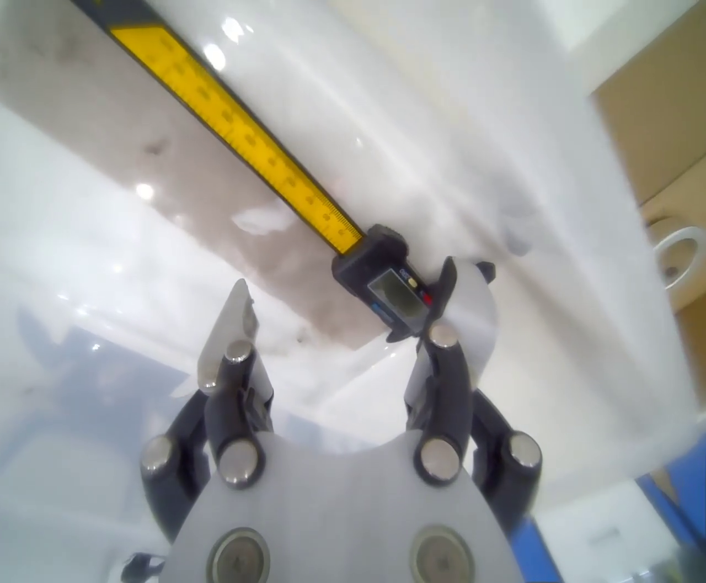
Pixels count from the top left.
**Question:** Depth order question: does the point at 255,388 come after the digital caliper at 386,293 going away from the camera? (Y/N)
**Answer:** N.

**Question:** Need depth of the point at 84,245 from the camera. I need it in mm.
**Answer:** It's roughly 125mm from the lens.

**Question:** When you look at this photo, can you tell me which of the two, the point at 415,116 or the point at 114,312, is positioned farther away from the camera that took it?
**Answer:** My answer is the point at 114,312.

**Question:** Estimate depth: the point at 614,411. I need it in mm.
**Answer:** 275mm.

